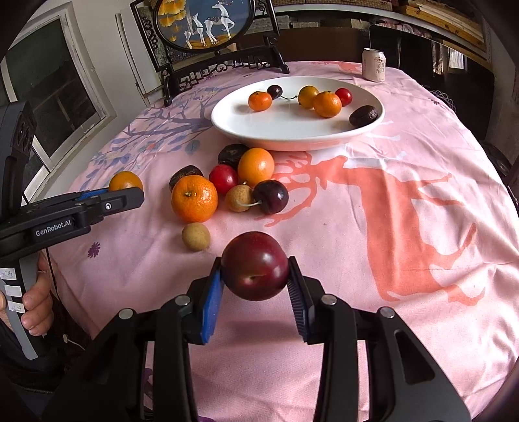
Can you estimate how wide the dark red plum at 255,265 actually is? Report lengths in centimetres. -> ~3.7cm
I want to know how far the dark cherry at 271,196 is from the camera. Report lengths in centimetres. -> ~16.2cm
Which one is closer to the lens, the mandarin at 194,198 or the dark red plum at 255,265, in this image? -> the dark red plum
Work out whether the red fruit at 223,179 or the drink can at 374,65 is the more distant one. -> the drink can
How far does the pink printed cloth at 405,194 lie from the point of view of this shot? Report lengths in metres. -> ~0.154m
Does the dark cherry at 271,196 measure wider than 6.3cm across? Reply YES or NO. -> NO
